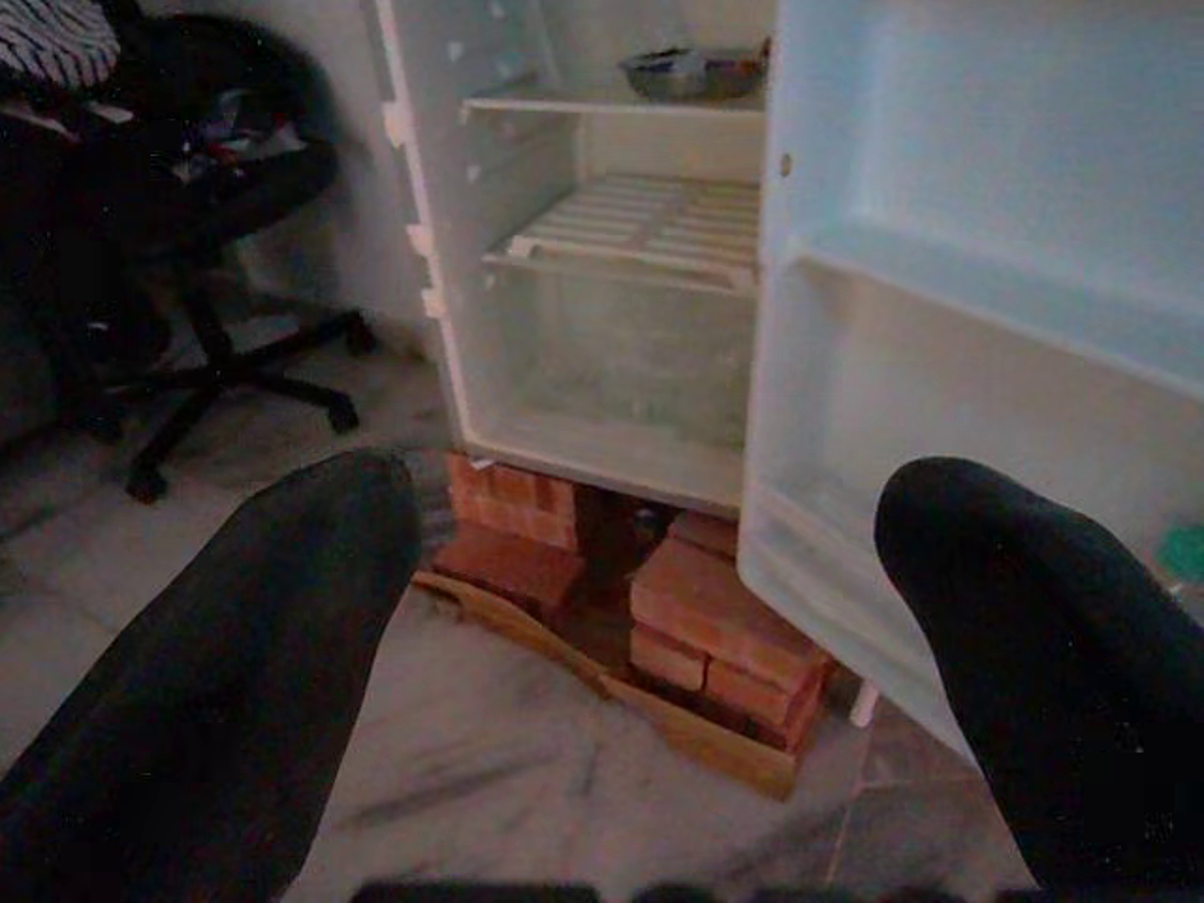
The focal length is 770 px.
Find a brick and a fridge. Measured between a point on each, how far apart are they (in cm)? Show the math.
Brick: at (659, 657), depth ≈ 88.8 cm
Fridge: at (922, 249), depth ≈ 49.8 cm
Gap across the image ≈ 39.5 cm
Depth gap = 88.8 − 49.8 = 39.0 cm
Distance = √(gap across the image² + depth gap²) = √(39.5² + 39.0²) = 55.5 cm
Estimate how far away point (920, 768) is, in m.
0.87
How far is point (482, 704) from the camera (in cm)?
96.8
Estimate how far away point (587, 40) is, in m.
0.88
